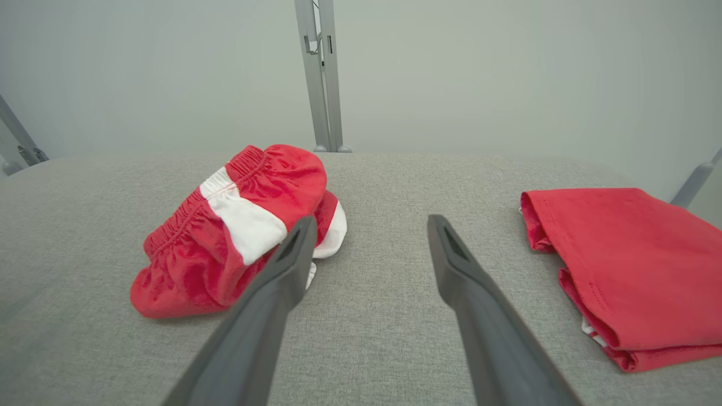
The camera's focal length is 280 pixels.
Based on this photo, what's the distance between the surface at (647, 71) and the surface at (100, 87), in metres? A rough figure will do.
1.35 meters
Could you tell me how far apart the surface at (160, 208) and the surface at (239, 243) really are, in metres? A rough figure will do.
0.22 meters
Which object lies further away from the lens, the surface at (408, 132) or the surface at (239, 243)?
The surface at (408, 132)
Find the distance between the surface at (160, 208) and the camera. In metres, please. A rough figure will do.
0.33 meters
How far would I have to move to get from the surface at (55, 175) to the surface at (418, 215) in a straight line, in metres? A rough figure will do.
0.58 meters
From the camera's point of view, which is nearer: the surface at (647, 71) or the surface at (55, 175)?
The surface at (55, 175)
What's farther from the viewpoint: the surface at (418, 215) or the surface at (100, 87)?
The surface at (100, 87)
